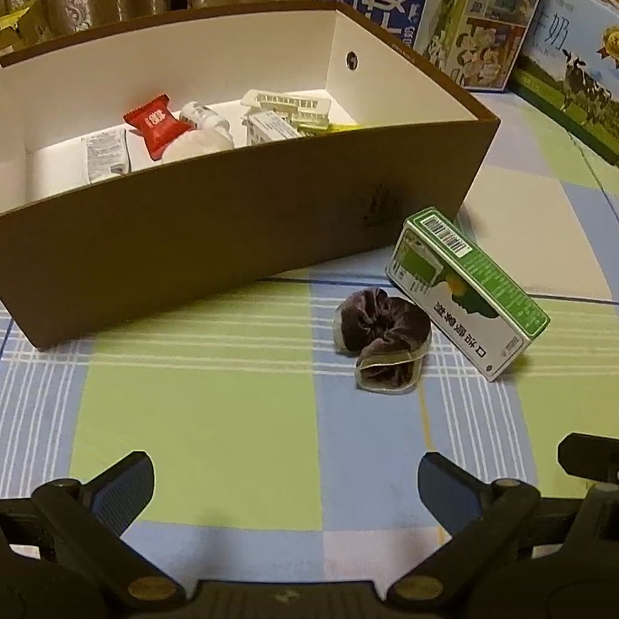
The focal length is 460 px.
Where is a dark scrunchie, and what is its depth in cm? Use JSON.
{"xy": [380, 327], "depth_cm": 28.5}
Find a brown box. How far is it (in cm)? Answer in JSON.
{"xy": [75, 258], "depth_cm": 22.7}
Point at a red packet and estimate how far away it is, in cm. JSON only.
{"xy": [153, 121], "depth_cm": 37.4}
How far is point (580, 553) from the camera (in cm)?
5.9
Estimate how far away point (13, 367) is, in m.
0.271
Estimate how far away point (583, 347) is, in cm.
31.9
